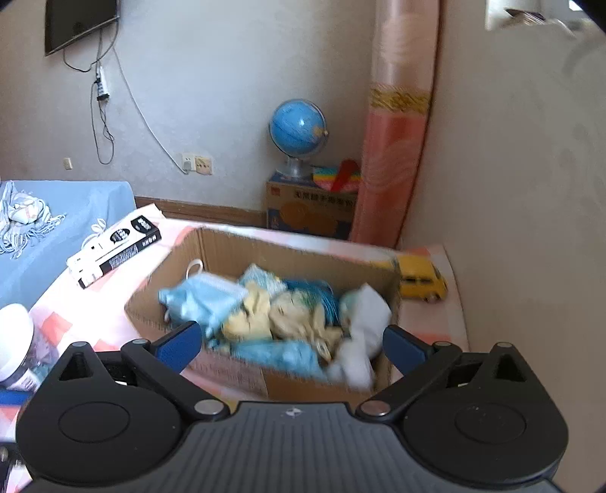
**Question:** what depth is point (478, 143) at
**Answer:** The depth is 31.9 cm.

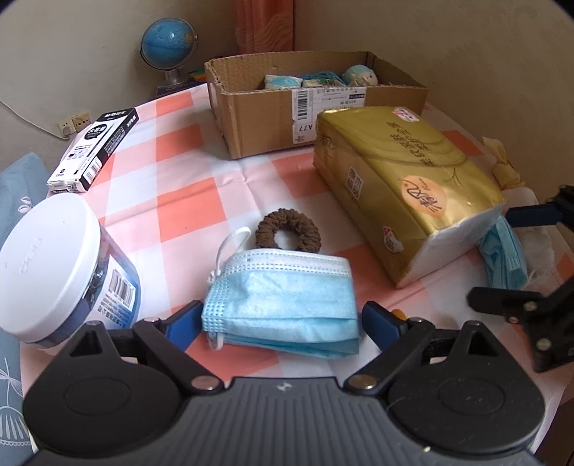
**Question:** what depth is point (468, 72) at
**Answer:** The depth is 25.6 cm.

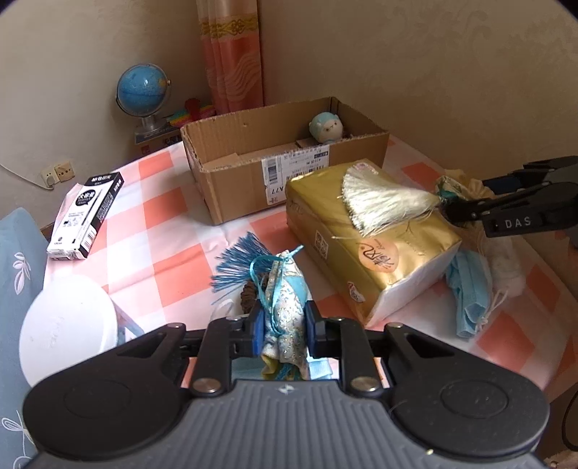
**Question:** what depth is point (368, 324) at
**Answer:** The depth is 19.2 cm.

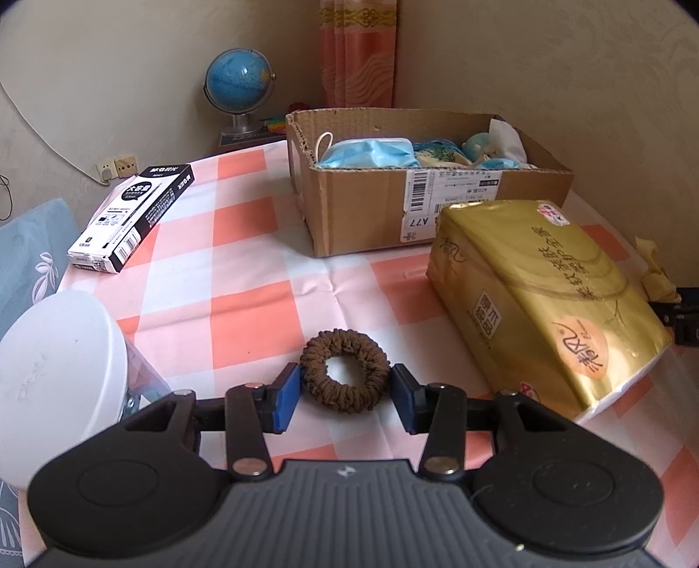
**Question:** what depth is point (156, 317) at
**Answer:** The depth is 19.4 cm.

